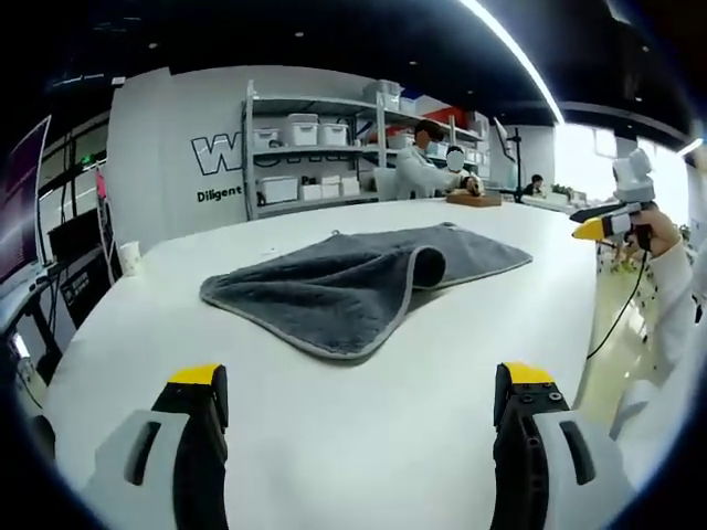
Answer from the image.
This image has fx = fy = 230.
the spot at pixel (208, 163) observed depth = 2020 millimetres
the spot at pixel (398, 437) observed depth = 121 millimetres
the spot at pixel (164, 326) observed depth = 233 millimetres
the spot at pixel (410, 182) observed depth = 1558 millimetres
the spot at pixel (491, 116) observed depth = 4211 millimetres
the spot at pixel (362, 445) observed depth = 117 millimetres
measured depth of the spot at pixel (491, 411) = 127 millimetres
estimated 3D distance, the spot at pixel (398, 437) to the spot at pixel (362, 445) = 24 millimetres
